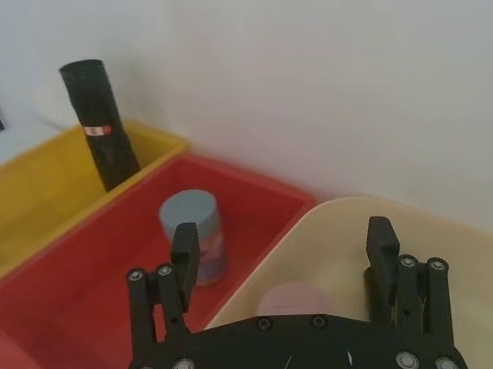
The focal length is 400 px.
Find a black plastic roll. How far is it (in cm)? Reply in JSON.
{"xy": [85, 78], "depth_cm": 41.0}
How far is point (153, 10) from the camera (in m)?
0.400
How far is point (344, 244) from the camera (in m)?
0.360
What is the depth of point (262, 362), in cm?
10.4
